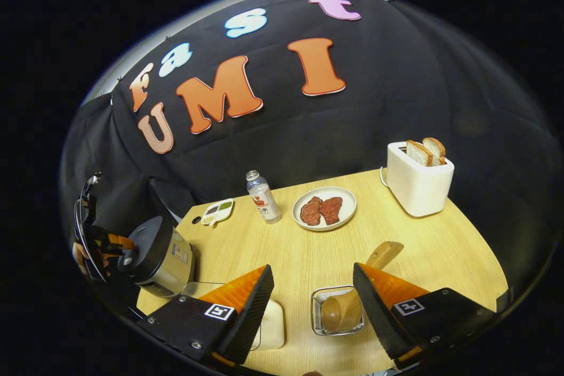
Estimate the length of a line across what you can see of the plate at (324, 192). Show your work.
True size ≈ 20.5 cm
Opposite edges: (293, 215), (356, 202)
Size in the image = √((356 - 293)² + (215 - 202)²) = 64 px
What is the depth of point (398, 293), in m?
0.08
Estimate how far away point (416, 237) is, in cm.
34.5
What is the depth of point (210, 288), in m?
0.33
